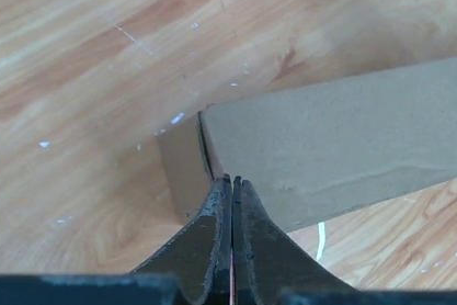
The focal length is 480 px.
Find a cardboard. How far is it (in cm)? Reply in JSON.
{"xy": [340, 144], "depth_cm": 18.3}
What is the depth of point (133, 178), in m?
0.252
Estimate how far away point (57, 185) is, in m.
0.241
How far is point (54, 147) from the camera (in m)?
0.242
